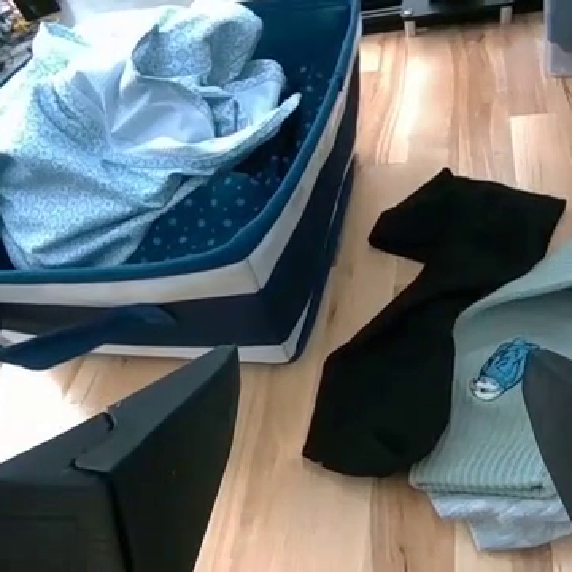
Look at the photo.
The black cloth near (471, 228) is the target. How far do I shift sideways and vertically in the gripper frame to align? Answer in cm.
Right by 7.6 centimeters, then down by 2.5 centimeters.
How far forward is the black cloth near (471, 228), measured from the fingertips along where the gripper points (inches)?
10.0 inches.
